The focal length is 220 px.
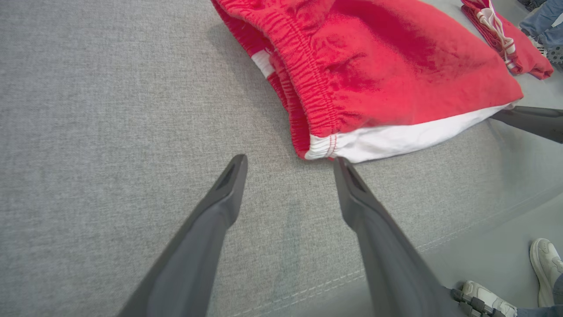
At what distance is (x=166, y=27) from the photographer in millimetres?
154

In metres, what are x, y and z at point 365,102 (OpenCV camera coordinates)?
(0.055, -0.032, 0.138)

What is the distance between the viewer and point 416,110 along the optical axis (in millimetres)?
170

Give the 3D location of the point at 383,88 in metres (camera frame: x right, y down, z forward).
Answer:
(0.073, -0.045, 0.150)

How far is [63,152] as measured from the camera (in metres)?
0.109

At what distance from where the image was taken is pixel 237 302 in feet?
0.402

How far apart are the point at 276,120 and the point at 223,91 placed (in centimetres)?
4.2

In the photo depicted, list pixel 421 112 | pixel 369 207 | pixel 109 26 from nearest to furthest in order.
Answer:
pixel 369 207 → pixel 109 26 → pixel 421 112

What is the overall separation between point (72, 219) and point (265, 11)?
0.490ft

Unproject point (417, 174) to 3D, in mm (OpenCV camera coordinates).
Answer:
(122, 20, 187)

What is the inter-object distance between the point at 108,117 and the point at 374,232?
0.484 feet

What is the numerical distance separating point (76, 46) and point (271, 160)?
14.4 cm

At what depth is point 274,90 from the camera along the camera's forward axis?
164 millimetres

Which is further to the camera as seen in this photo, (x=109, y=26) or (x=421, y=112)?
(x=421, y=112)

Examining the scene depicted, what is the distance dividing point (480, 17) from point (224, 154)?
19.65 inches

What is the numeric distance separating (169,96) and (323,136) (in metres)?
0.100

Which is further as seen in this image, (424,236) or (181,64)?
(424,236)

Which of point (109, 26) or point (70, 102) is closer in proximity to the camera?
point (70, 102)

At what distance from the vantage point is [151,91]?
0.440 feet

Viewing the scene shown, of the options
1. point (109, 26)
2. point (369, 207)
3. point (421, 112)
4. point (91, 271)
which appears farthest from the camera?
point (421, 112)

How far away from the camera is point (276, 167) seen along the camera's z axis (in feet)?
0.480

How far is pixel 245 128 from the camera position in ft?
0.481

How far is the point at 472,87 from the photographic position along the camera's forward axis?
0.640ft
